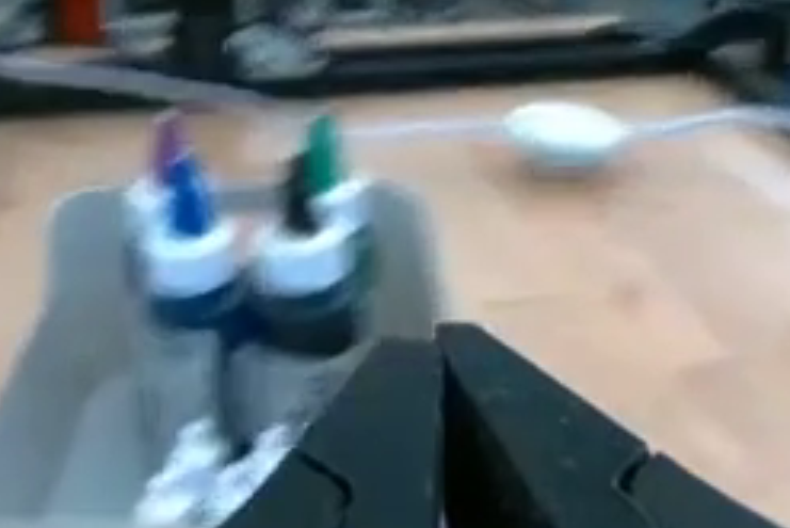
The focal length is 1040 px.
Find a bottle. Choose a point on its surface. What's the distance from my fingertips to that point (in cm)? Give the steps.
Where the fingertips would meet: at (434, 362), depth ≈ 10.9 cm
Bottle: at (305, 257), depth ≈ 31.1 cm
Forward = object depth - fingertip depth = 31.1 - 10.9 = 20.2 cm
Right of the fingertips ≈ -1.9 cm
Down from the fingertips ≈ 0.3 cm
Straight-line distance = sqrt(forward^2 + right^2 + down^2) = sqrt(20.2^2 + (-1.9)^2 + 0.3^2) = 20.3 cm
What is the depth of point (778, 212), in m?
0.554
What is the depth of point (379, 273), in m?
0.372
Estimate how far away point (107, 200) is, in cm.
39.2
